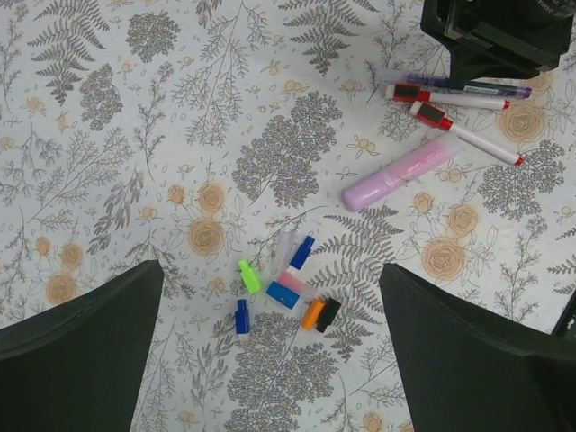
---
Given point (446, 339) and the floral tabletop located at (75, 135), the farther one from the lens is the floral tabletop located at (75, 135).
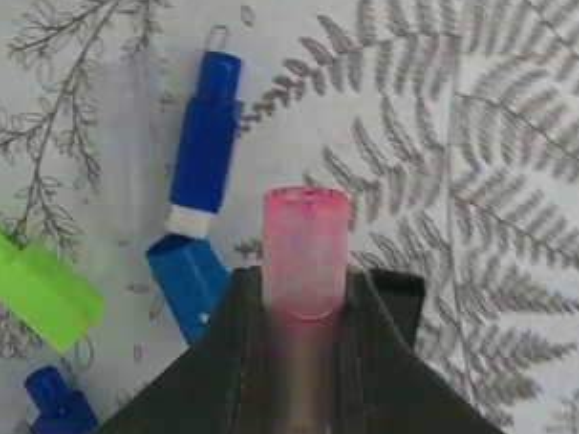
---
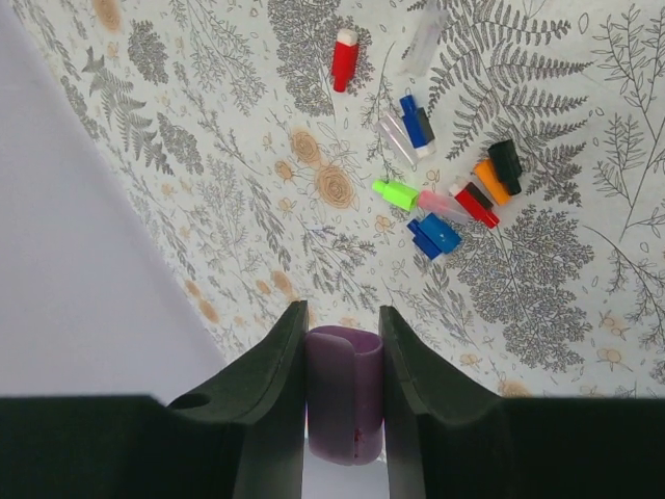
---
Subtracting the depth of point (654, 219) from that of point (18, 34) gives 31.5 cm.
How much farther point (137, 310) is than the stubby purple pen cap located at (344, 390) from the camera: 52.9 cm.
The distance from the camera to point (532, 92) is 25.0 cm.
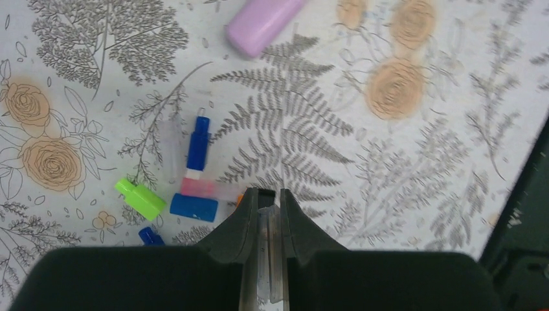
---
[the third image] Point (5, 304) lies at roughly 53.5 cm from the camera.
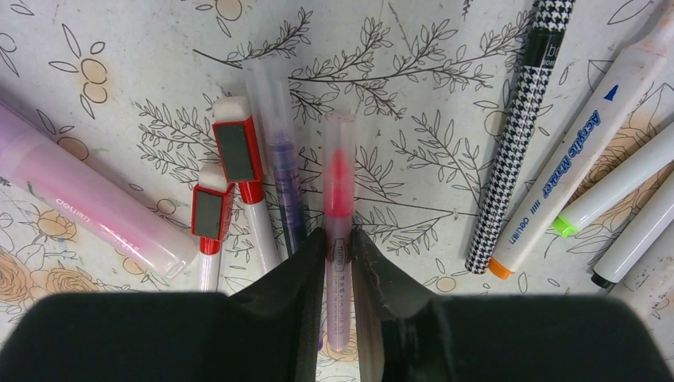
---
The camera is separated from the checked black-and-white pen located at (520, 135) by 11.8 cm.
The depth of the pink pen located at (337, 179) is 13.2 cm.
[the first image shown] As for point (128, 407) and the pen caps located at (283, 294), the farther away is the pen caps located at (283, 294).
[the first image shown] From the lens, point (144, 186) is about 41.7 cm away.
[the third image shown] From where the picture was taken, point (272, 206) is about 44.3 cm away.
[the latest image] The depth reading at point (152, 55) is 12.2 cm.
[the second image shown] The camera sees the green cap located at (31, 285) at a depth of 19.5 cm.
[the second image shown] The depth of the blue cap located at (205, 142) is 17.9 cm.
